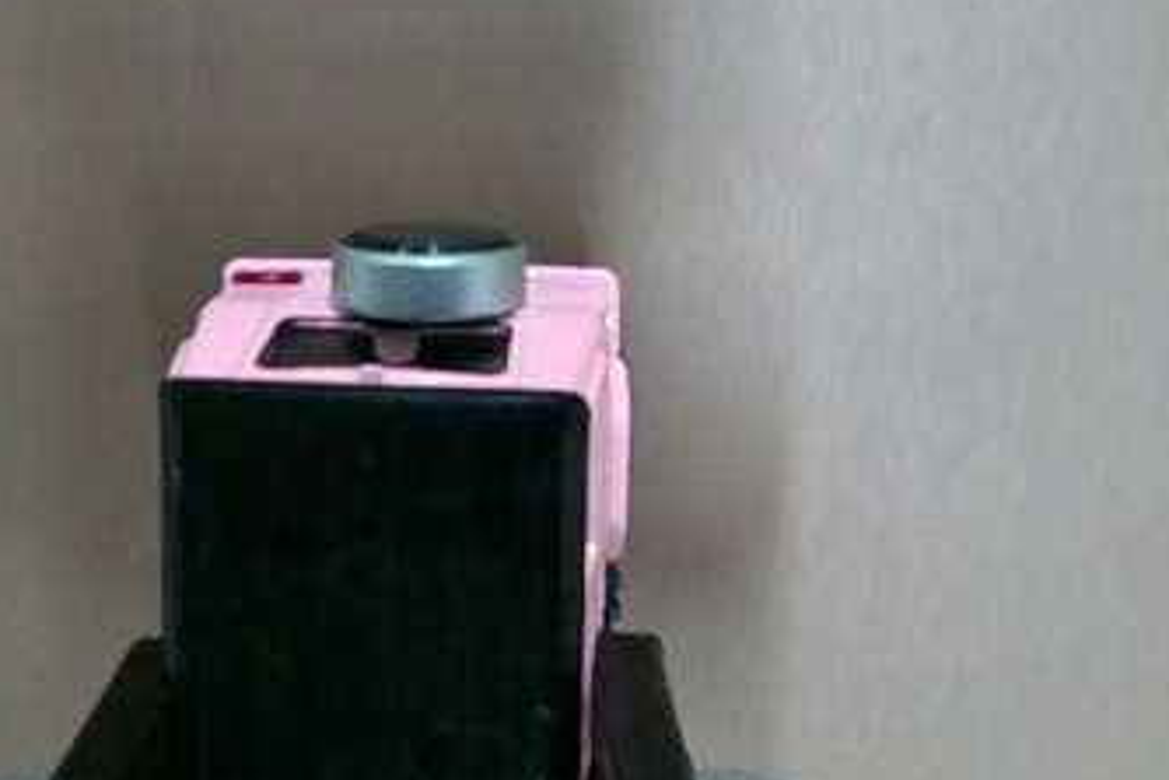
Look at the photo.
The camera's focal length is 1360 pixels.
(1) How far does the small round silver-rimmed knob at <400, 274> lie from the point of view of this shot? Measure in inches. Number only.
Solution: 5
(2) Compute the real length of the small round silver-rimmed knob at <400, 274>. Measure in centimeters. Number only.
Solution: 2
